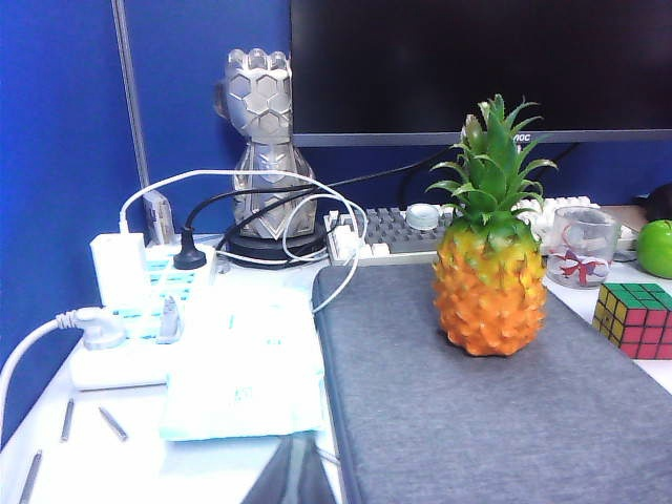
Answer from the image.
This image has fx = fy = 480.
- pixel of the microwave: Not found.
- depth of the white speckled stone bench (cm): Not in the image.
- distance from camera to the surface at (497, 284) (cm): 40.1
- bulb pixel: Not in this picture.
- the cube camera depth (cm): 45.3
